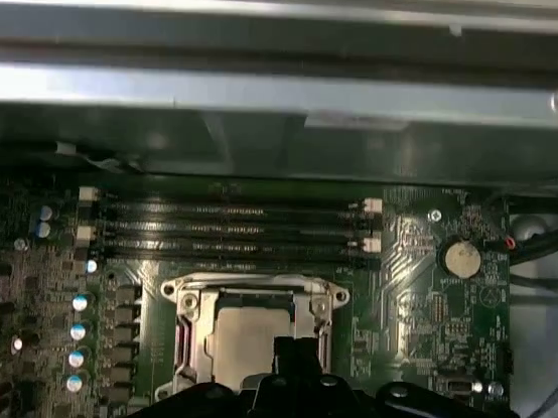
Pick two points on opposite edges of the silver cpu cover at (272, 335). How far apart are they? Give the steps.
Physical size ≈ 8.1 cm
Edges: (176, 335), (329, 335)
Apparent size = 329 − 176 = 153 px
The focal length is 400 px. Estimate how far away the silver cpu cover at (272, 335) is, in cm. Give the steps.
Depth = focal length × physical size ÷ apparent size = 400 × 8.1 ÷ 153 = 21.2 cm
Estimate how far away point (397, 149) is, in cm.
15.6
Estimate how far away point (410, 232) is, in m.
0.22
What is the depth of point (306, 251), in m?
0.22
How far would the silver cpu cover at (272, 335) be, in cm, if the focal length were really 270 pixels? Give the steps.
Depth = focal length × physical size ÷ apparent size = 270 × 8.1 ÷ 153 = 14.3 cm
